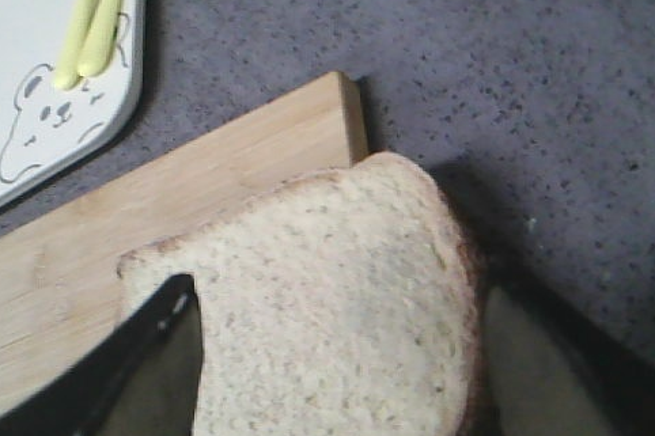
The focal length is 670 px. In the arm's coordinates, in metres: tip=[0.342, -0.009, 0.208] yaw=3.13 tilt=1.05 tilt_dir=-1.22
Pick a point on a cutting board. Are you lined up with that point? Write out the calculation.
Cutting board: at (10, 314)
Where the gripper would land if lowered vertically: (543, 414)
Offset right in the image ~ -0.238 m
Offset up in the image ~ 0.069 m
Image right, in the arm's axes = (cos(yaw), sin(yaw)) = (cos(3.13), sin(3.13)) = (-1.000, 0.012)
Image up, in the arm's axes = (-sin(yaw), cos(yaw)) = (-0.012, -1.000)
Move = offset right * image right + offset up * image up = -0.238 * (-1.000, 0.012) + 0.069 * (-0.012, -1.000) = (0.237, -0.072) m
Target = tip + move = (0.342, -0.009) + (0.237, -0.072) = (0.579, -0.081) m
Length of the move = sqrt(0.237**2 + (-0.072)**2) = 0.248 m
Lined up (within 0.02 m)? 0.248 >= 0.02, so no
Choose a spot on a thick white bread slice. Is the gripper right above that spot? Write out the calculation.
Thick white bread slice: at (336, 287)
Where the gripper would land if lowered vertically: (543, 414)
Offset right in the image ~ -0.046 m
Offset up in the image ~ 0.036 m
Image right, in the arm's axes = (cos(yaw), sin(yaw)) = (cos(3.13), sin(3.13)) = (-1.000, 0.012)
Image up, in the arm's axes = (-sin(yaw), cos(yaw)) = (-0.012, -1.000)
Move = offset right * image right + offset up * image up = -0.046 * (-1.000, 0.012) + 0.036 * (-0.012, -1.000) = (0.046, -0.037) m
Target = tip + move = (0.342, -0.009) + (0.046, -0.037) = (0.388, -0.046) m
Length of the move = sqrt(0.046**2 + (-0.037)**2) = 0.059 m
Lined up (within 0.02 m)? 0.059 >= 0.02, so no
